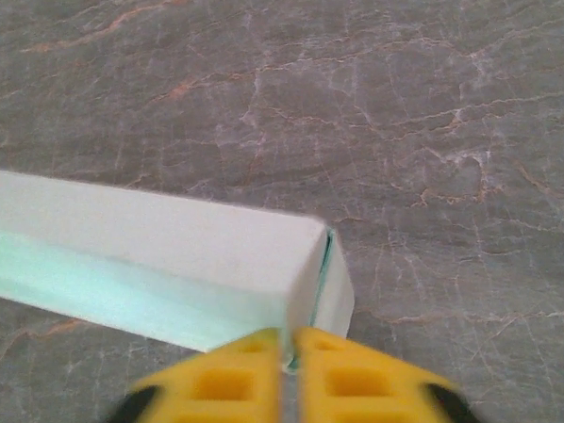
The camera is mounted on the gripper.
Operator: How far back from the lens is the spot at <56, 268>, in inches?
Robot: The camera is 4.7 in from the spot at <56, 268>.
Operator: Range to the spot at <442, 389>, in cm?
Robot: I'd estimate 6.2 cm.
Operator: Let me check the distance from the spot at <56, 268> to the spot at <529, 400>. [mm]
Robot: About 201 mm.
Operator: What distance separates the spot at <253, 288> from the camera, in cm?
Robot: Its depth is about 9.5 cm.
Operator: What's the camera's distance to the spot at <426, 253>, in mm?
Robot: I'd say 197 mm.
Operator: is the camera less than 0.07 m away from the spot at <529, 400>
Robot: no
